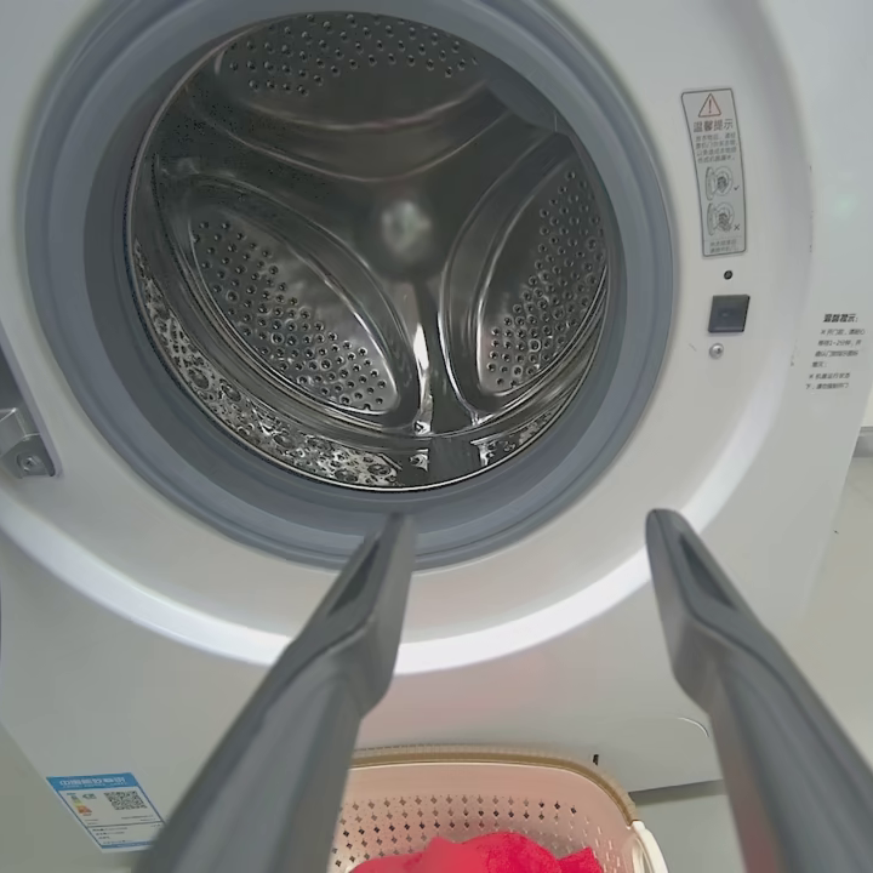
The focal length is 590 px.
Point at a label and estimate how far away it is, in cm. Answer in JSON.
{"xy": [705, 104], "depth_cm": 27.0}
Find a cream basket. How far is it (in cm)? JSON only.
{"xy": [456, 792], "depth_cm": 42.6}
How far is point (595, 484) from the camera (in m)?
0.367
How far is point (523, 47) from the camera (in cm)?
24.5
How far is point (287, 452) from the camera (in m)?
0.403
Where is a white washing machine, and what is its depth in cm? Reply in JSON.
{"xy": [592, 361], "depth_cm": 35.5}
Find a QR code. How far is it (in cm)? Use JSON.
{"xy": [123, 798], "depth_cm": 41.6}
